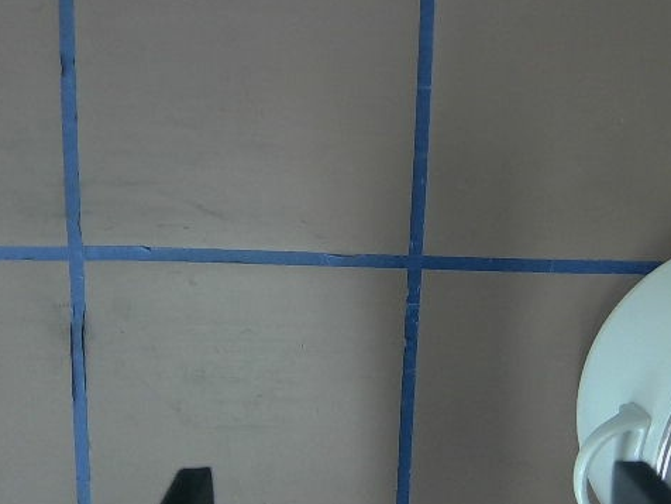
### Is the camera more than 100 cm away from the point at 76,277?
No

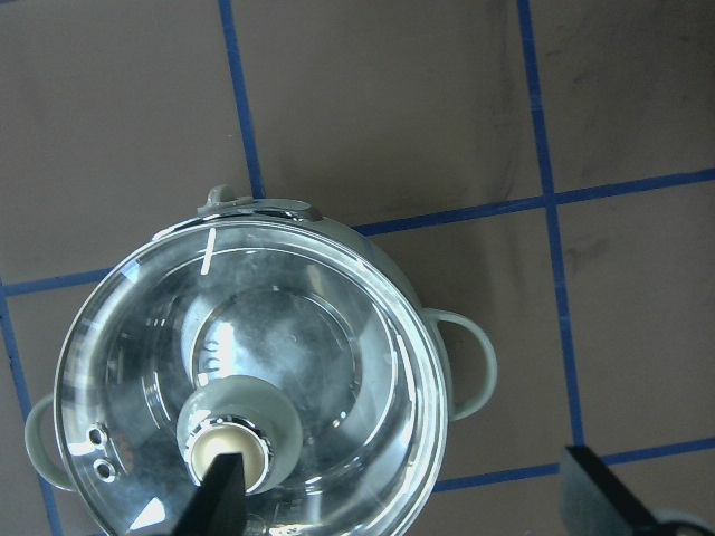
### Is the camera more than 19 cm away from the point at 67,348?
Yes

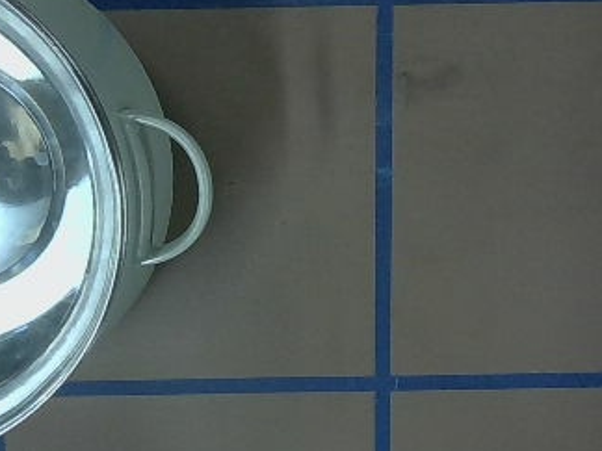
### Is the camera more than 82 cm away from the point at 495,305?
No

